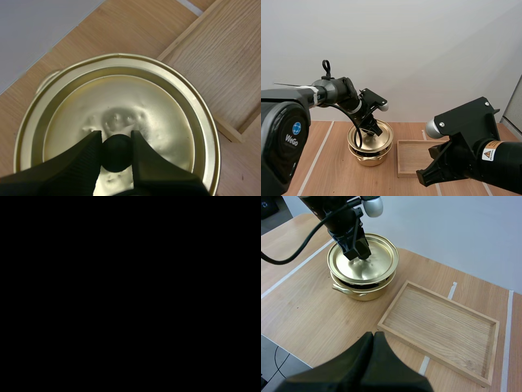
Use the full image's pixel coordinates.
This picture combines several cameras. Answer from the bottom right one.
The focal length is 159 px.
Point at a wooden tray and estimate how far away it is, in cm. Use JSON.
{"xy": [440, 318], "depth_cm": 40.1}
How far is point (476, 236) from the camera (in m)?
0.414
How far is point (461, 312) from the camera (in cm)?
41.4
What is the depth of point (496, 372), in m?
0.341
